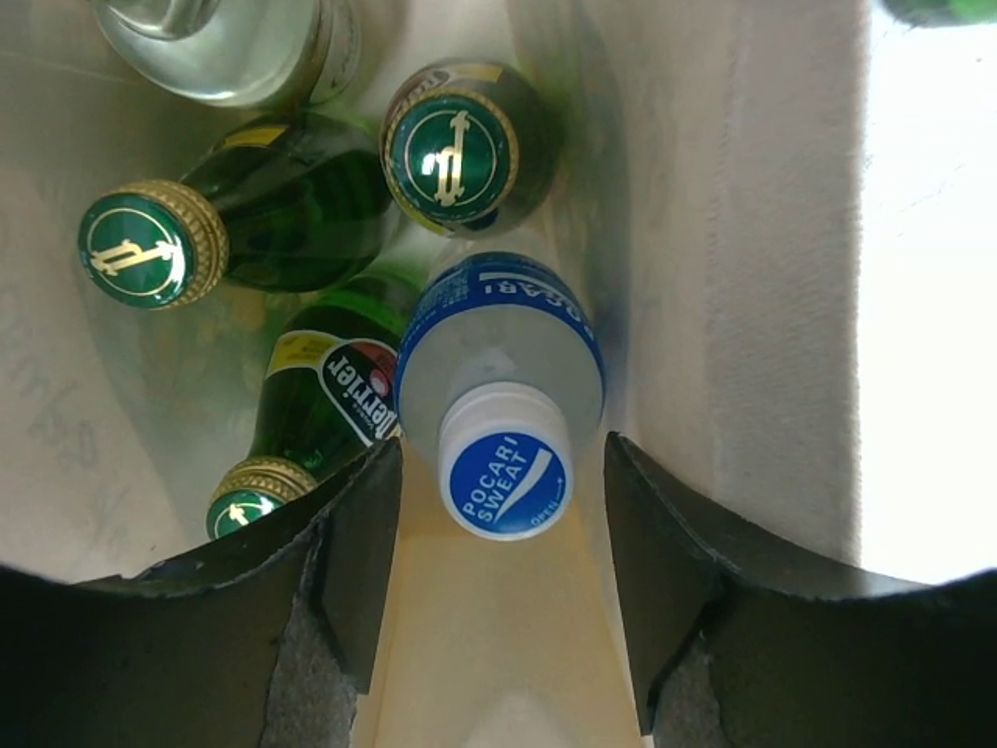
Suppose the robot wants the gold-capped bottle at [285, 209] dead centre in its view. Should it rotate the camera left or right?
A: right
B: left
B
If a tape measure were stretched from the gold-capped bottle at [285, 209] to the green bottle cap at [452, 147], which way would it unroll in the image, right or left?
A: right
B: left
A
